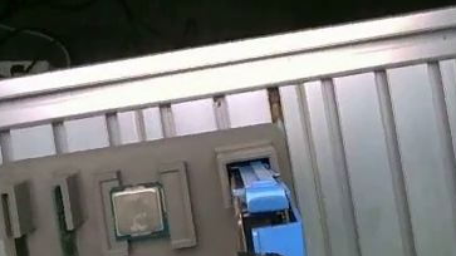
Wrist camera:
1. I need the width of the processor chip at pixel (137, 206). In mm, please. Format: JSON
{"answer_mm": 35}
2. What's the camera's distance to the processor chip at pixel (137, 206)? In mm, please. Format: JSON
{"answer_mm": 340}
